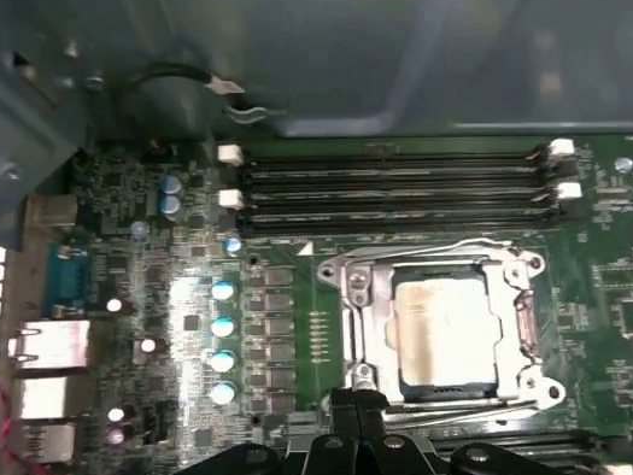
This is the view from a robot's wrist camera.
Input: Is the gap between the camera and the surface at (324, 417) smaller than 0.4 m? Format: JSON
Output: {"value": true}
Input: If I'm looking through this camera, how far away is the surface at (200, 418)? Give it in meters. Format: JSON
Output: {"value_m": 0.20}
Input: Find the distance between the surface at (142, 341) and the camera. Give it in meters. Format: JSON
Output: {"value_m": 0.19}
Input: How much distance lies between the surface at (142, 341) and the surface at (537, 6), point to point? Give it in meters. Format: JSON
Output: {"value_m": 0.18}
